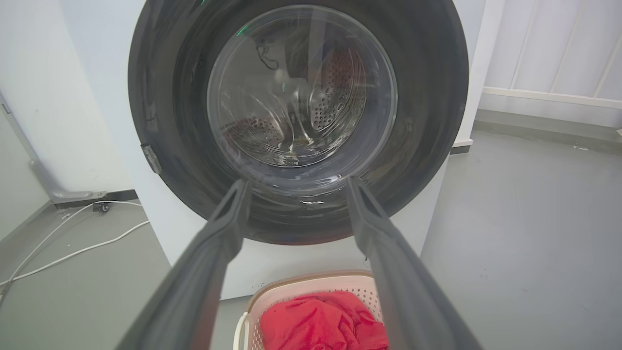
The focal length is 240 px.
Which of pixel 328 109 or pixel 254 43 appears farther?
pixel 328 109

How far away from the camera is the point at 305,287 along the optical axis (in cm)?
49.7

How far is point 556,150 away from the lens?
119.0 centimetres

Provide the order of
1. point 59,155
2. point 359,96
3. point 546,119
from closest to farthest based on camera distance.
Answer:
point 359,96
point 59,155
point 546,119

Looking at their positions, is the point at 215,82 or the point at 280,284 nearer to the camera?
the point at 215,82

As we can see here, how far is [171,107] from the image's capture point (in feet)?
1.086

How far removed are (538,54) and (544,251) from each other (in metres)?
1.286

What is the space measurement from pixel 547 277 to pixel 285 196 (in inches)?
29.64

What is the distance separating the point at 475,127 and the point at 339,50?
1547mm

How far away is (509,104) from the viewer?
4.997 ft

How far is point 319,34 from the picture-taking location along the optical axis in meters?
0.341

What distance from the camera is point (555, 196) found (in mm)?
886

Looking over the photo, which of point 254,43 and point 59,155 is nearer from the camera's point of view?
point 254,43

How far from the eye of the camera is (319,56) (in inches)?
14.54

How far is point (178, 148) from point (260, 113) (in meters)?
0.142

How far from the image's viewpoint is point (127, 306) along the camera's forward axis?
60.9cm

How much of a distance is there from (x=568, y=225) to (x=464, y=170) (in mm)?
412

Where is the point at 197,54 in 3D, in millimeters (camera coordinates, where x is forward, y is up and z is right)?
(313, 152, -148)

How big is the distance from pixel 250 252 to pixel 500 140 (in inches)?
60.12

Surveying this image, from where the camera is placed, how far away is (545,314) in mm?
527

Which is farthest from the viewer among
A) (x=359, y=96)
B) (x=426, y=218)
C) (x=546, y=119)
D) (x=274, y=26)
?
(x=546, y=119)

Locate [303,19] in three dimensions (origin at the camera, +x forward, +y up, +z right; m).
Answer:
(0.321, 0.203, -0.006)

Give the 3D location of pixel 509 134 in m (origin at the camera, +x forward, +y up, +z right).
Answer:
(1.411, 0.204, 1.226)
